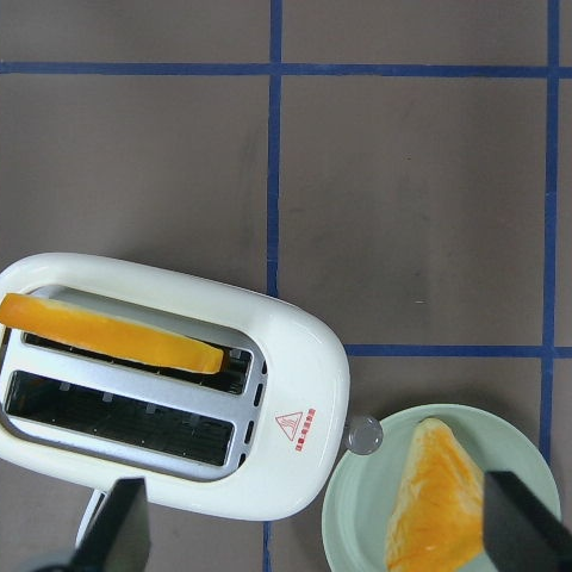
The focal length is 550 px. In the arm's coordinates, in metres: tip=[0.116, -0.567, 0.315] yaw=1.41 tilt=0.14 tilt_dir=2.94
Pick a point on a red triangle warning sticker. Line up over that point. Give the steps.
Red triangle warning sticker: pixel (292, 422)
Going straight down, the gripper lands at: (291, 396)
Offset right in the picture ≈ 0.000 m
Offset up in the picture ≈ -0.015 m
Picture right, in the arm's axes = (cos(yaw), sin(yaw)) = (cos(1.41), sin(1.41)) = (0.160, 0.987)
Picture up, in the arm's axes = (-sin(yaw), cos(yaw)) = (-0.987, 0.160)
Move = offset right · picture right + offset up · picture up = 0.000 · (0.160, 0.987) + (-0.015) · (-0.987, 0.160) = (0.015, -0.002) m
Goal = tip + move = (0.116, -0.567) + (0.015, -0.002) = (0.131, -0.569) m
Distance to move = √(0.015² + (-0.002)²) = 0.015 m
Already lined up (within 0.02 m)? 0.015 < 0.02, so yes
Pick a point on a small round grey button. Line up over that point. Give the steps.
Small round grey button: pixel (362, 435)
Going straight down, the gripper lands at: (291, 396)
Offset right in the picture ≈ 0.043 m
Offset up in the picture ≈ -0.028 m
Picture right, in the arm's axes = (cos(yaw), sin(yaw)) = (cos(1.41), sin(1.41)) = (0.160, 0.987)
Picture up, in the arm's axes = (-sin(yaw), cos(yaw)) = (-0.987, 0.160)
Move = offset right · picture right + offset up · picture up = 0.043 · (0.160, 0.987) + (-0.028) · (-0.987, 0.160) = (0.035, 0.038) m
Goal = tip + move = (0.116, -0.567) + (0.035, 0.038) = (0.151, -0.529) m
Distance to move = √(0.035² + 0.038²) = 0.052 m
Already lined up (within 0.02 m)? 0.052 ≥ 0.02, so no
